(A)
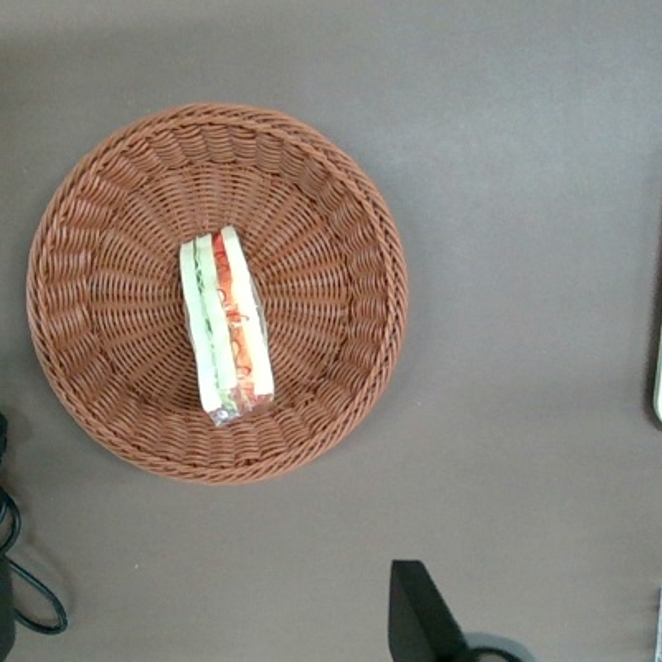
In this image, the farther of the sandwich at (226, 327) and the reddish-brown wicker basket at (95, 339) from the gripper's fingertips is the reddish-brown wicker basket.
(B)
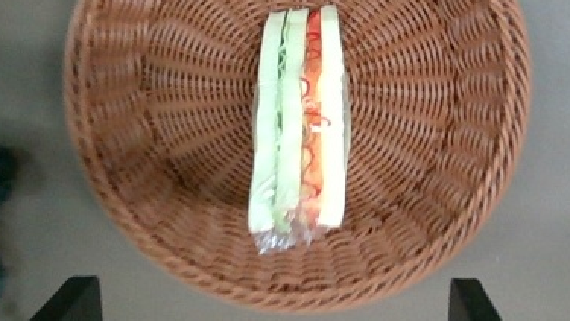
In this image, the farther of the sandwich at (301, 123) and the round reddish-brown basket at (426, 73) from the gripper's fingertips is the round reddish-brown basket.
